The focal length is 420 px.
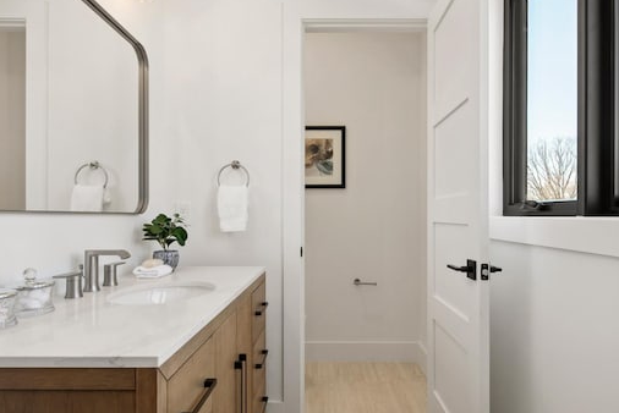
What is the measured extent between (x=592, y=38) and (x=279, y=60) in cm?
140

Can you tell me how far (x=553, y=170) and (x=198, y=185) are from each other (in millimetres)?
1610

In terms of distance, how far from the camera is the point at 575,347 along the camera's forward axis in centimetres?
119

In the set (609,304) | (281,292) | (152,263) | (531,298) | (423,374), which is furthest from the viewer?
(423,374)

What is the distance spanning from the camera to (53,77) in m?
1.36

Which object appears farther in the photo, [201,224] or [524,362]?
[201,224]

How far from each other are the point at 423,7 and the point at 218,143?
1.26m

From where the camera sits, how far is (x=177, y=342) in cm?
87

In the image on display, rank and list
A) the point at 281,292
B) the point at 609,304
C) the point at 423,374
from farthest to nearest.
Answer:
the point at 423,374
the point at 281,292
the point at 609,304

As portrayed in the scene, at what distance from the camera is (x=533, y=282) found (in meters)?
1.42

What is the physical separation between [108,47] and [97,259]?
2.77ft

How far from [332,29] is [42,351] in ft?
6.39

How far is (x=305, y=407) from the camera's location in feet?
7.94

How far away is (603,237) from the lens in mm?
1034

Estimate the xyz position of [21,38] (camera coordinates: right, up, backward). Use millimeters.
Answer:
(-820, 481, -1235)

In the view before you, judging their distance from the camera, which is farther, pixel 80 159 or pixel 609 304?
pixel 80 159

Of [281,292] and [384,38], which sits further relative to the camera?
[384,38]

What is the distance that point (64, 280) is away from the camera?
138 cm

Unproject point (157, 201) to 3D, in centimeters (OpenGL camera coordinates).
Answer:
(-75, 3, -214)

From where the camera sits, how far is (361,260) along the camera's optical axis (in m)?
3.15

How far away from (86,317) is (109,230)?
70 centimetres

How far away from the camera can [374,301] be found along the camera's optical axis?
124 inches

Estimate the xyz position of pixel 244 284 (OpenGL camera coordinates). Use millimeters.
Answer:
(-237, -282, -1568)
